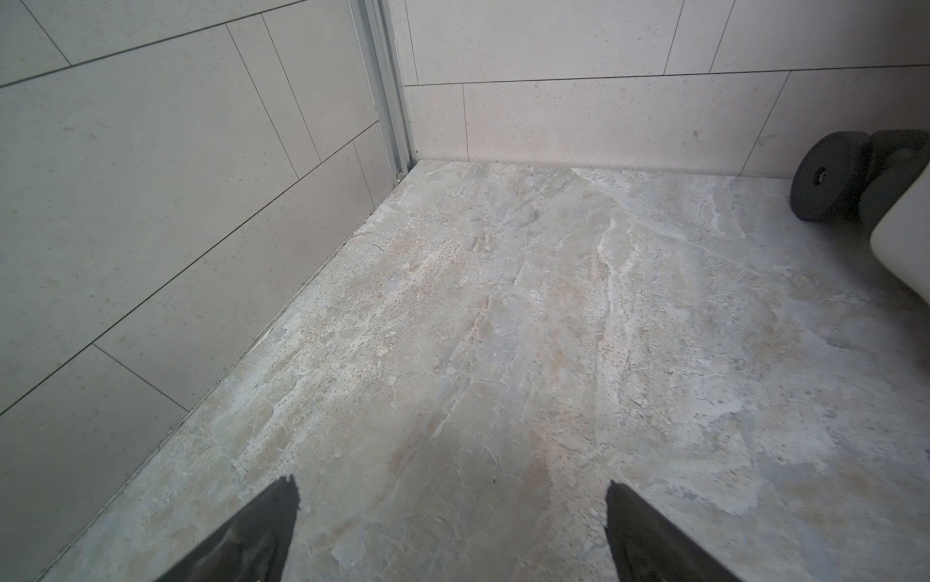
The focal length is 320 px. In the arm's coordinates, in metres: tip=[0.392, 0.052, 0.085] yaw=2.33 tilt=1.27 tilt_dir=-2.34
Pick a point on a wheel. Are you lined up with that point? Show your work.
Wheel: at (825, 176)
Where the gripper would land, going straight down: (470, 559)
Gap right in the image ≈ 0.294 m
Gap up in the image ≈ 0.216 m
Image right, in the arm's axes = (cos(yaw), sin(yaw)) = (cos(2.33), sin(2.33)) = (-0.688, 0.725)
Image up, in the arm's axes = (-sin(yaw), cos(yaw)) = (-0.725, -0.688)
Move = gap right × image right + gap up × image up = 0.294 × (-0.688, 0.725) + 0.216 × (-0.725, -0.688) = (-0.359, 0.065) m
Target = tip + move = (0.392, 0.052) + (-0.359, 0.065) = (0.033, 0.117) m
Distance to move = √((-0.359)² + 0.065²) = 0.365 m
Lined up (within 0.02 m)? 0.365 ≥ 0.02, so no
